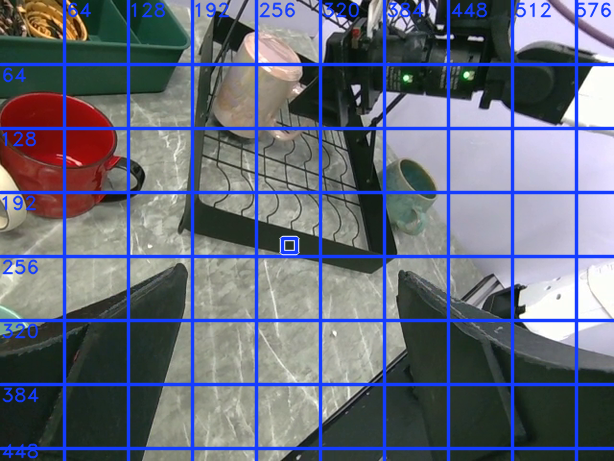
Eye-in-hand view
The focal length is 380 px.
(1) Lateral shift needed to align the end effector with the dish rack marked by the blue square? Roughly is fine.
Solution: Left: 17 mm
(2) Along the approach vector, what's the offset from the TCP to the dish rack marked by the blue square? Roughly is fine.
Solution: 200 mm
